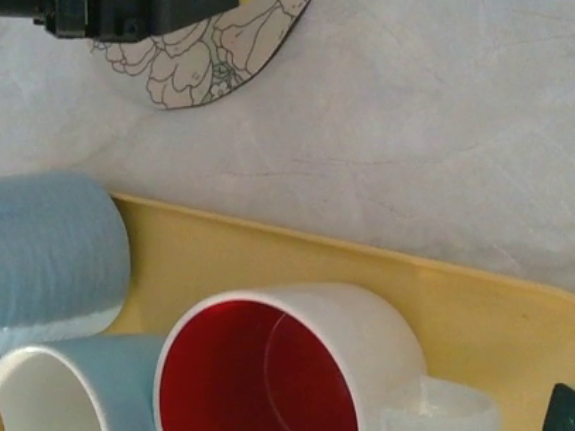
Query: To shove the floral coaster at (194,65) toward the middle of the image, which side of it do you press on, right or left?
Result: Left
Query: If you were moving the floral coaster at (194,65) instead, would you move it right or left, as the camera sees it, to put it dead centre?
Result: Right
